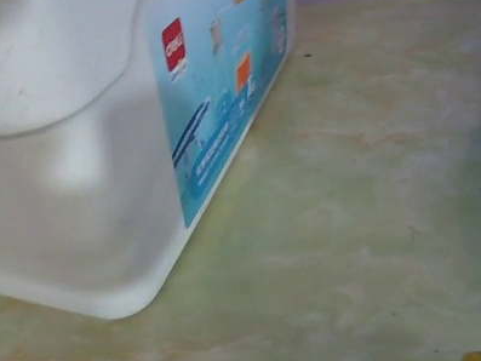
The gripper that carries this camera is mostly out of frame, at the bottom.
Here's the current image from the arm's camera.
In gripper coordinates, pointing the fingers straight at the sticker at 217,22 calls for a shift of 0.1 cm left and 3.8 cm up.
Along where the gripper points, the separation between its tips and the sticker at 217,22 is 14.8 cm.
